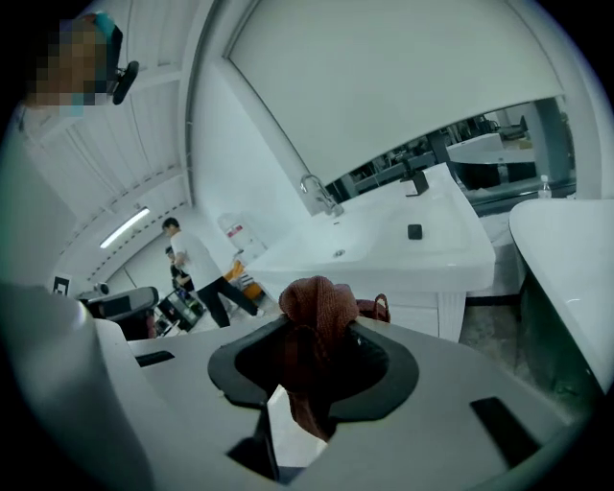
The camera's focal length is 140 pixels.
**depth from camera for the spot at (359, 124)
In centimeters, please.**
Roughly 59.2 cm.

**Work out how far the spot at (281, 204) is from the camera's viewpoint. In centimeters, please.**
Depth: 110.1 cm.

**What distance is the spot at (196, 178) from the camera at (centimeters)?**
Roughly 209.3 cm.

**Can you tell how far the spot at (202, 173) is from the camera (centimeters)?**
Roughly 175.9 cm.

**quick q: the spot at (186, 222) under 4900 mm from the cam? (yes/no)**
Yes.

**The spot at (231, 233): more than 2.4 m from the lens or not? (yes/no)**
No.

